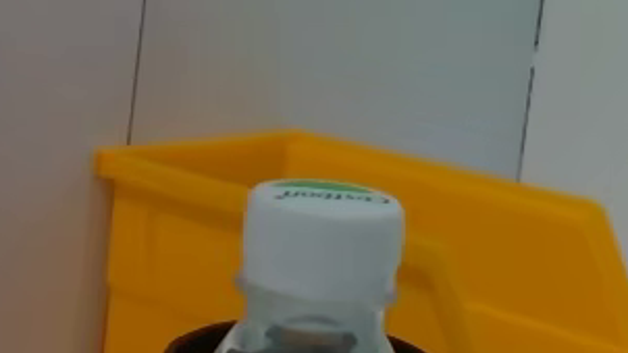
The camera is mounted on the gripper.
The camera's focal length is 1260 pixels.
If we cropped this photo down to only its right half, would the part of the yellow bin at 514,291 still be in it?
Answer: yes
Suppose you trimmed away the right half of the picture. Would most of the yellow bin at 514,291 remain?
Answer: no
